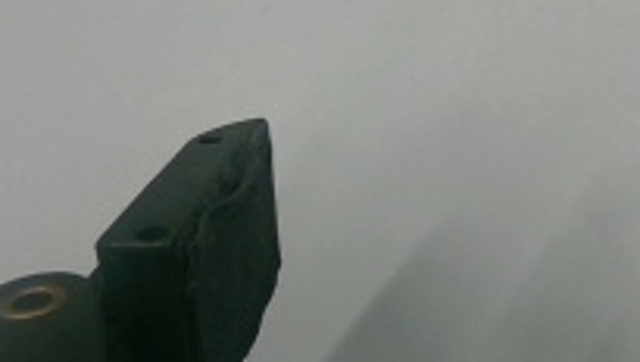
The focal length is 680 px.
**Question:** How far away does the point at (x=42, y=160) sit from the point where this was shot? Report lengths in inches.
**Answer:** 6.2 inches

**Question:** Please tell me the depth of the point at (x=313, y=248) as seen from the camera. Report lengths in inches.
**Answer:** 5.2 inches

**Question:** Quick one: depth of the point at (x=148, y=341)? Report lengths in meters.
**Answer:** 0.077 meters

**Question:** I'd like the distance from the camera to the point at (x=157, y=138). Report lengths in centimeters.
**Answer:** 15.4 centimeters

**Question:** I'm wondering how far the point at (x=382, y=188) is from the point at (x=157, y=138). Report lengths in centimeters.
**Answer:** 5.1 centimeters

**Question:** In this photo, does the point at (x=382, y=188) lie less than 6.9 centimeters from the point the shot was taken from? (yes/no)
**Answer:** no

